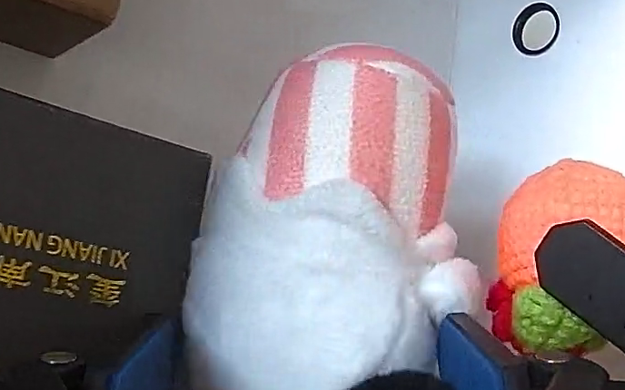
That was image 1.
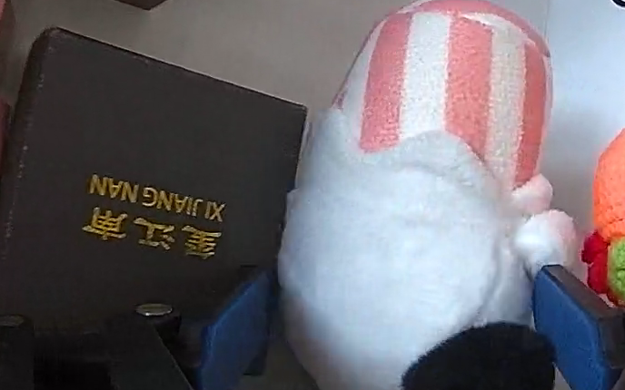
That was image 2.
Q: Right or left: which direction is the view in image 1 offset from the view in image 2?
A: right
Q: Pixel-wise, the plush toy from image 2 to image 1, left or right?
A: left
